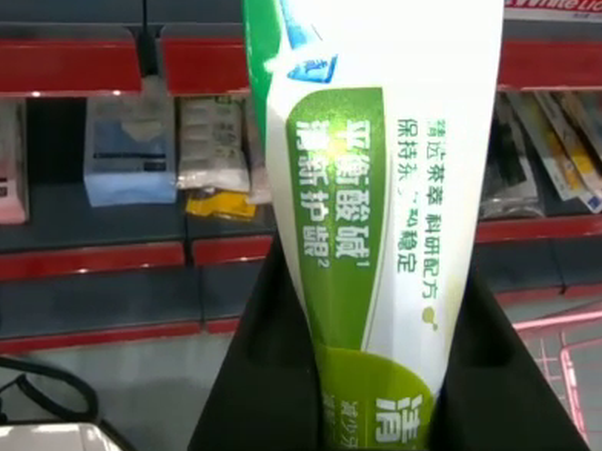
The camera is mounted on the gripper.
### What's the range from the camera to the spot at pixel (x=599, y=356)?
124.3 cm.

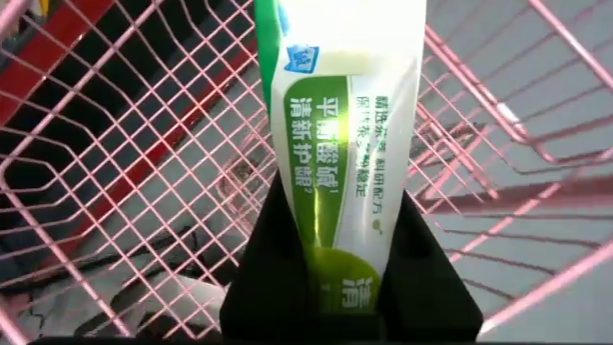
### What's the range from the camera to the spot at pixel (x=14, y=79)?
47.3 cm.

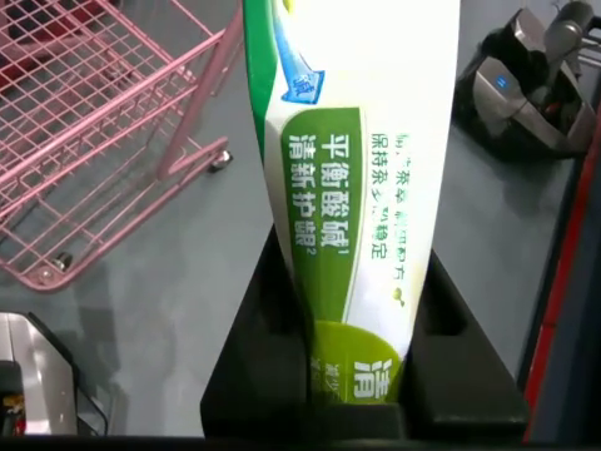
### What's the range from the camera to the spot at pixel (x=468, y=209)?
161.8 cm.

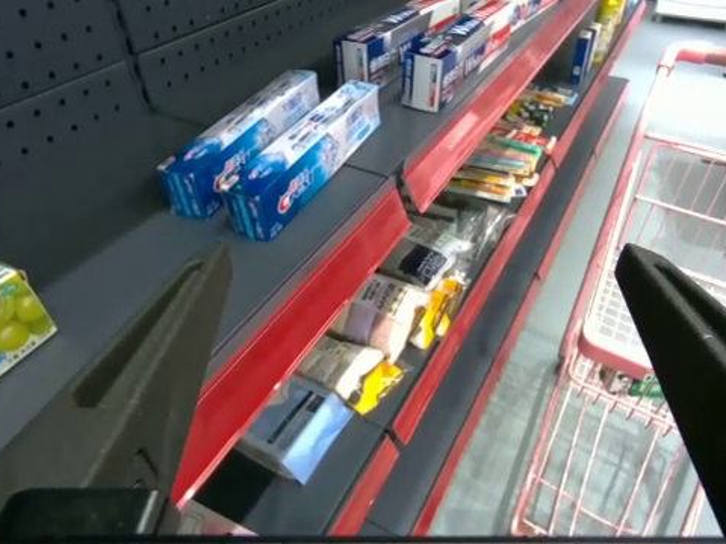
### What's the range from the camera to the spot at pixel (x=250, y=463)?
68.7 cm.

